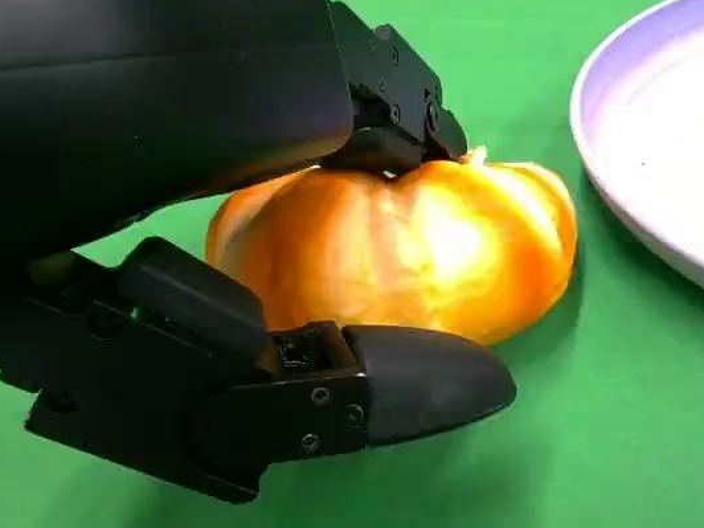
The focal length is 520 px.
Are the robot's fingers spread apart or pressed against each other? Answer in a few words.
Spread apart
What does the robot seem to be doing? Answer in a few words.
Grasping a rounded orange object
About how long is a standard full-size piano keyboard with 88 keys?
A standard 88-key piano keyboard is about 1.2 metres long.
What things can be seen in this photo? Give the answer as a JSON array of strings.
["black robot fingers", "rounded shiny orange object", "pale dish with a lavender rim", "green surface"]
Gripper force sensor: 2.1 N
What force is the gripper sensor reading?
The gripper force sensor reads 2.1 N.
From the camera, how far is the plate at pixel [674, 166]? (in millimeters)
168
